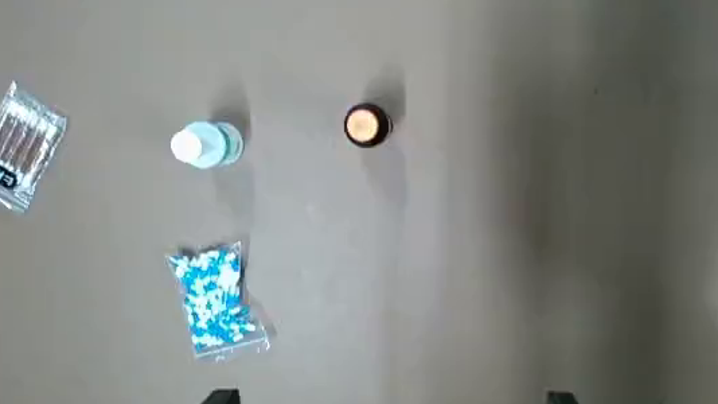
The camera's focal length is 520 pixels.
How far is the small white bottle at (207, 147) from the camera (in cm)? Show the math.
Physical span ~ 4.5 cm
Edge pixels: (207, 123), (207, 167)
Span in pixels = 167 - 123 = 44 px
Distance = focal length * physical span / span in pixels = 520 * 4.5 / 44 = 53.2 cm
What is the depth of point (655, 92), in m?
0.586
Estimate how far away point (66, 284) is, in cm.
62.1
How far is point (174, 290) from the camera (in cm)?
62.4
